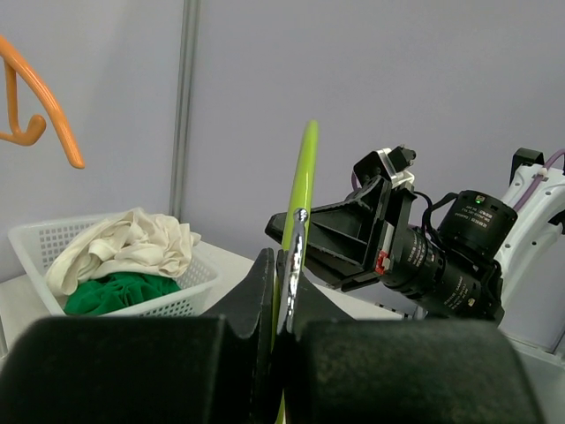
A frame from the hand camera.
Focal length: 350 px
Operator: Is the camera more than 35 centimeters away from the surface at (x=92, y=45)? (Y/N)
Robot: Y
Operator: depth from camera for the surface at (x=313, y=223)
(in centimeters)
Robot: Approximately 27.3 centimeters
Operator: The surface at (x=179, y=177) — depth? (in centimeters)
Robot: Approximately 100.9 centimeters
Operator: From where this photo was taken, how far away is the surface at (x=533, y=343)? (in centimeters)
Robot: Approximately 73.0 centimeters
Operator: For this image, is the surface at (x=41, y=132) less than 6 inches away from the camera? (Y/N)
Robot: N
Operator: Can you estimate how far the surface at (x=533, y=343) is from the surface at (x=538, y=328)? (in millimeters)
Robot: Approximately 39 millimeters
